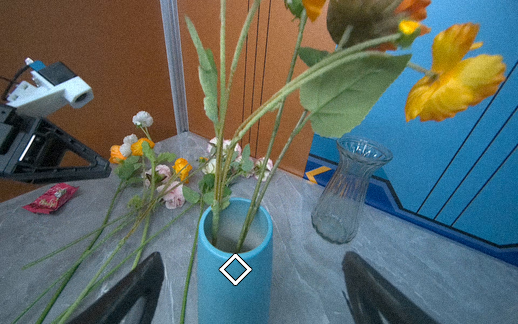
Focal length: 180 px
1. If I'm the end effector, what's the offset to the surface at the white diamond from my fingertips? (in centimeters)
left 1.3 / down 5.7 / forward 3.3
